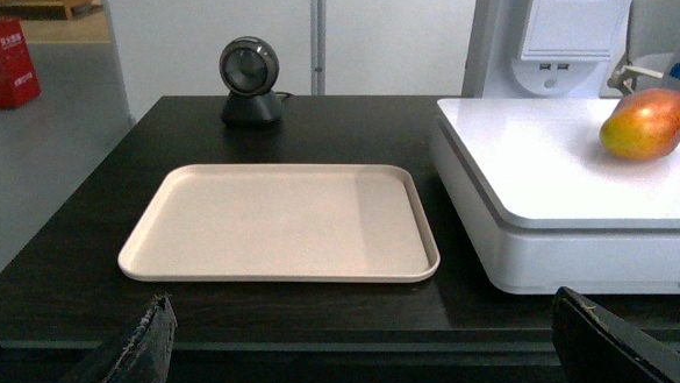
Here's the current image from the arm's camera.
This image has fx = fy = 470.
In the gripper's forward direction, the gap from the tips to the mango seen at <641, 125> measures 0.309 m.
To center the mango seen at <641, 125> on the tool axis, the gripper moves 0.275 m right and 0.078 m down.
